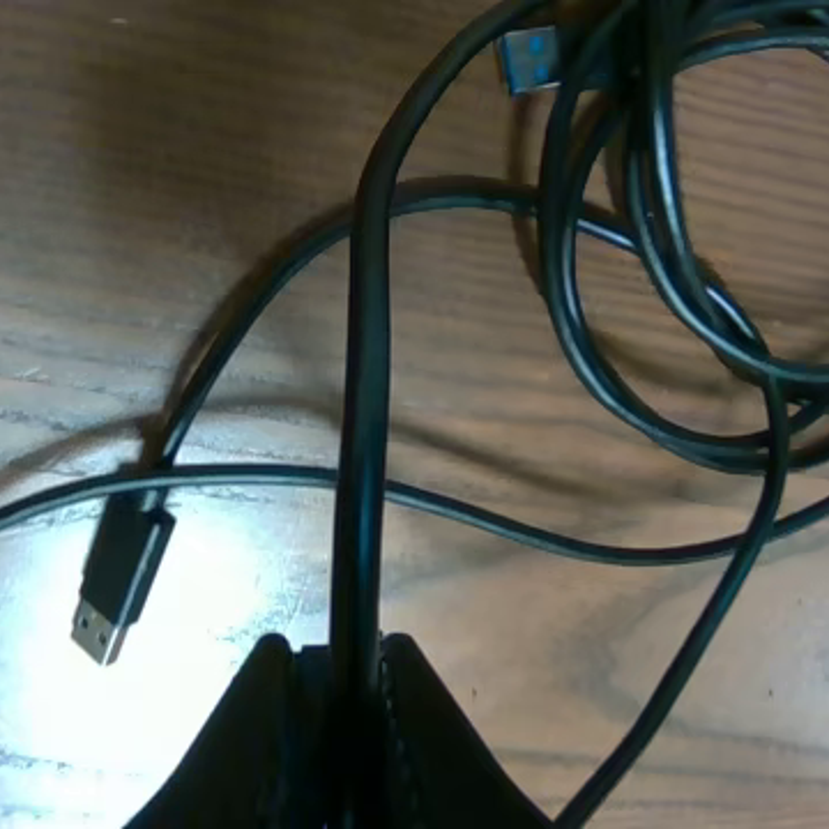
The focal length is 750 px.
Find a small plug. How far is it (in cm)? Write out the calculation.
Position in the image: (134, 528)
Opposite edges: (85, 563), (148, 587)
Size in the image = √((148 - 85)² + (587 - 563)²) = 67 px
Actual size ≈ 1.5 cm
Distance = focal length × actual size / size in the image = 750 × 1.5 / 67 = 16.8 cm
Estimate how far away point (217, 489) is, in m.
0.17
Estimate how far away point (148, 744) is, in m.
0.19
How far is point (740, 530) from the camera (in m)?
0.21
